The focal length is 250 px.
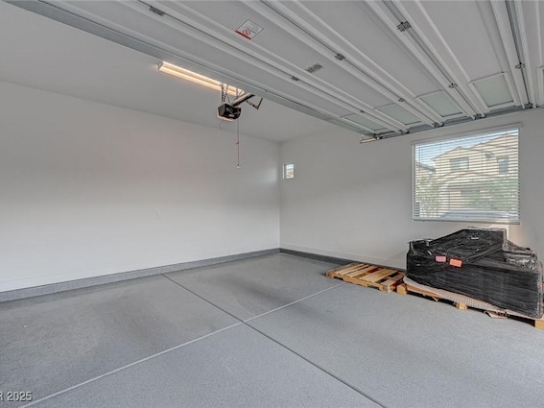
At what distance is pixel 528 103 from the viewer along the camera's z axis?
299 cm

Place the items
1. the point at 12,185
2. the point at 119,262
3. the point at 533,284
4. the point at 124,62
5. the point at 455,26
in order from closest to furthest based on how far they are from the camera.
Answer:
the point at 455,26
the point at 533,284
the point at 124,62
the point at 12,185
the point at 119,262

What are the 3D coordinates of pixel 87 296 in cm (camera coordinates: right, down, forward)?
(-270, 136, 390)

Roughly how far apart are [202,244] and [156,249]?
36.9 inches

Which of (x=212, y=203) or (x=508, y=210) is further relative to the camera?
(x=212, y=203)

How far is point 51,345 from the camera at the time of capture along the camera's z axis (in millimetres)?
2570

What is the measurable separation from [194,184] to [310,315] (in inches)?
147

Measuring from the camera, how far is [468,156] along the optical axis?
12.2 ft

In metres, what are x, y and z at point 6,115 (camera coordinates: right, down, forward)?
(-3.72, -1.24, 3.78)

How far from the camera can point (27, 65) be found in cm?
329

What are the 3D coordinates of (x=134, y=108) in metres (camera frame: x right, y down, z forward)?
(-2.42, -1.70, 4.65)

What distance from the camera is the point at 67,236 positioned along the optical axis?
4226 millimetres

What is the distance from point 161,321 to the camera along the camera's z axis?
3.01m

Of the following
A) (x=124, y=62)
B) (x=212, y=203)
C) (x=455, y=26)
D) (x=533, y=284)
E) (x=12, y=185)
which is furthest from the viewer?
(x=212, y=203)

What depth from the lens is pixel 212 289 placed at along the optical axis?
4.07 metres

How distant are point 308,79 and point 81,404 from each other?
3181mm

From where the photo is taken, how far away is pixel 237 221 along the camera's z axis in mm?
6229

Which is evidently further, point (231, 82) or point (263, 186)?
point (263, 186)

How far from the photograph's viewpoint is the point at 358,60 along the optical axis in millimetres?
2189

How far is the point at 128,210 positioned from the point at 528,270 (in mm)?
5819

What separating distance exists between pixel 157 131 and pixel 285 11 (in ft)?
13.4

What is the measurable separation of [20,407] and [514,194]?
17.9ft

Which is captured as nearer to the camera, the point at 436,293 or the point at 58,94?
the point at 436,293
